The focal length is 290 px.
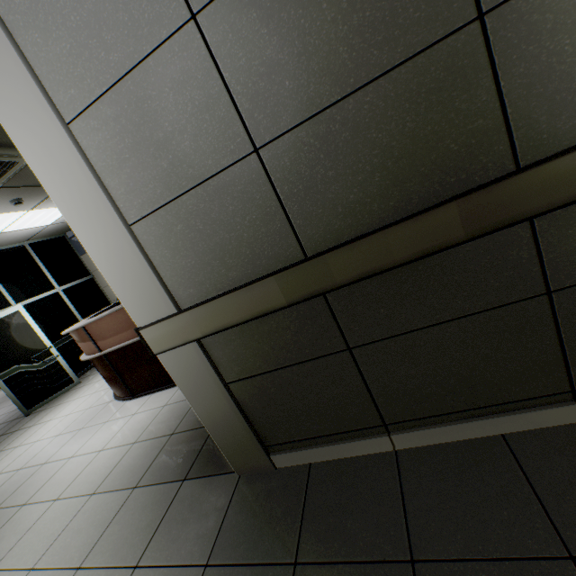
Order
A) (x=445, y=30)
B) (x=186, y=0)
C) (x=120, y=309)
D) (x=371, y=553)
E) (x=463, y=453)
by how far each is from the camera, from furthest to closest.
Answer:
1. (x=120, y=309)
2. (x=463, y=453)
3. (x=371, y=553)
4. (x=186, y=0)
5. (x=445, y=30)

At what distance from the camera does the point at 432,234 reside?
42.6 inches

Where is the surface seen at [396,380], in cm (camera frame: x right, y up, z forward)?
(53, -45, 140)

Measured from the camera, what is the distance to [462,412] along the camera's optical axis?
1391mm

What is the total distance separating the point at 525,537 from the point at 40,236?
9.13m

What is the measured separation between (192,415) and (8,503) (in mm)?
2068

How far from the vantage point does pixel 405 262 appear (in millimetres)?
1139

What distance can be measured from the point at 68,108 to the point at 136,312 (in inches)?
38.2

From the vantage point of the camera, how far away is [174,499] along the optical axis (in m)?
1.92

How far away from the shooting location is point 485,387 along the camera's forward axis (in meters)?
1.32

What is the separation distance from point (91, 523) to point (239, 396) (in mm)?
1625

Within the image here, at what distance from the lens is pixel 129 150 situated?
126 cm

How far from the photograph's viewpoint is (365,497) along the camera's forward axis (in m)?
1.38

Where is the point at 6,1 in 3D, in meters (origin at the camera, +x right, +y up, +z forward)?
(-1.12, 1.14, 1.15)

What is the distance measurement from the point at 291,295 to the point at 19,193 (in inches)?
208

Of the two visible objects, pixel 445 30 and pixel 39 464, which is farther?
pixel 39 464

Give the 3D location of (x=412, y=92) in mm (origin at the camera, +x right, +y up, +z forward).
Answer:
(425, 667, 981)

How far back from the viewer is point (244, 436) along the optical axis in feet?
5.64

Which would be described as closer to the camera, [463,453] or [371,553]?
[371,553]

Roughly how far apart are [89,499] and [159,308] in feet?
6.72

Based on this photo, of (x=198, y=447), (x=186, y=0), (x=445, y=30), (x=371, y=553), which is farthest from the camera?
(x=198, y=447)

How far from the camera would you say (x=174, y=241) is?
1380mm
